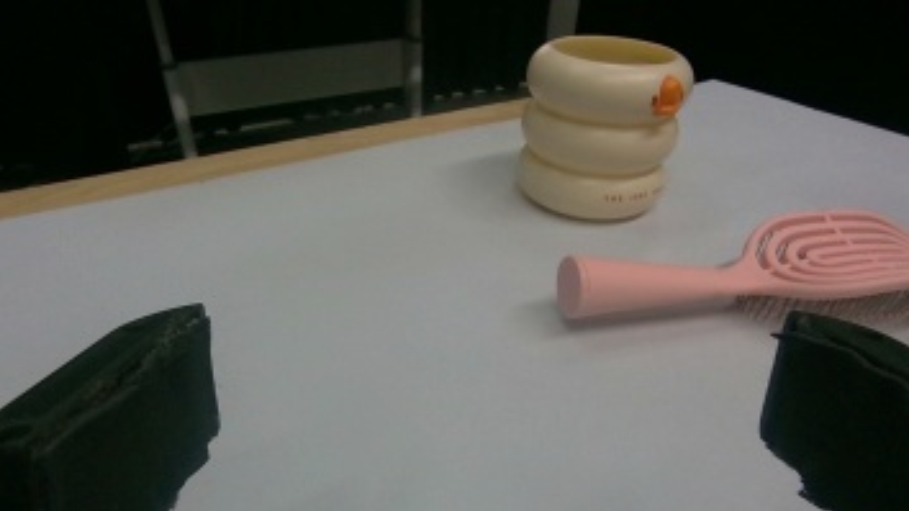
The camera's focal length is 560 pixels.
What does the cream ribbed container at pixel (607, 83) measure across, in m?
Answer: ~0.097 m
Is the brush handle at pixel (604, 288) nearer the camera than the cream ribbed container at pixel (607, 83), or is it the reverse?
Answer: the brush handle
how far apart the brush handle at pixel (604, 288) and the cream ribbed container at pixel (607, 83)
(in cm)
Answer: ~13.4 cm
